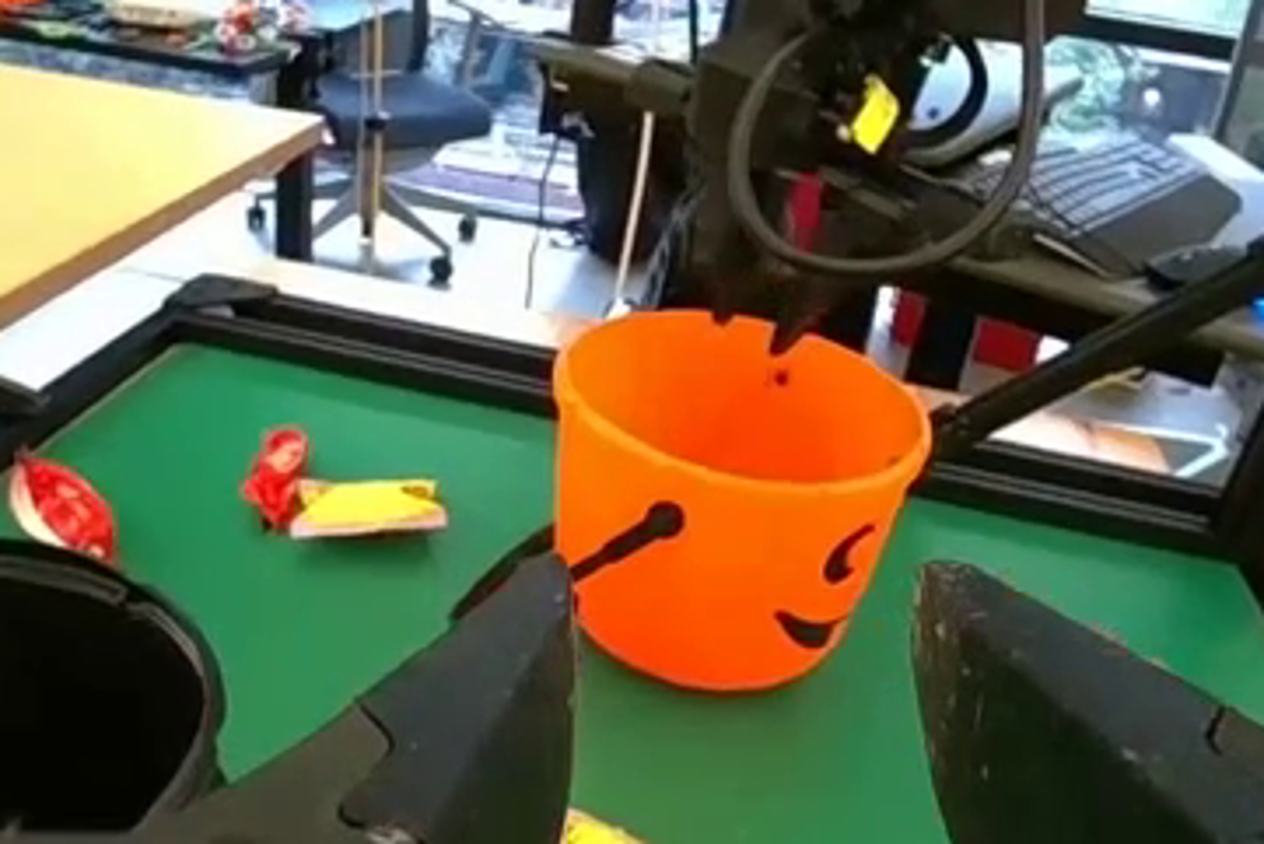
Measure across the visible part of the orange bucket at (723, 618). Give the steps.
Physical size ≈ 15.1 cm
Opposite edges: (558, 500), (901, 500)
Size in pixels = 901 - 558 = 343 px
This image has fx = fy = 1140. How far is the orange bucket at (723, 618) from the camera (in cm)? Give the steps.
Distance = focal length * physical size / size in pixels = 1140 * 15.1 / 343 = 50.2 cm
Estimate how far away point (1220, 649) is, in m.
0.630
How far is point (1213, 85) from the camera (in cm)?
312.3
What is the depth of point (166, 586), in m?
0.554
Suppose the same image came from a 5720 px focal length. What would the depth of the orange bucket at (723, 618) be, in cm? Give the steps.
Distance = focal length * physical size / size in pixels = 5720 * 15.1 / 343 = 251.8 cm
